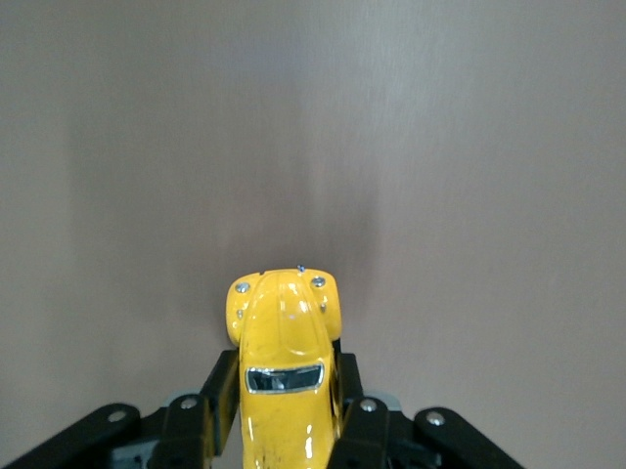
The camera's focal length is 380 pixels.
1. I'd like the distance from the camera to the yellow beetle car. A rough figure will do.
It's about 0.14 metres away.
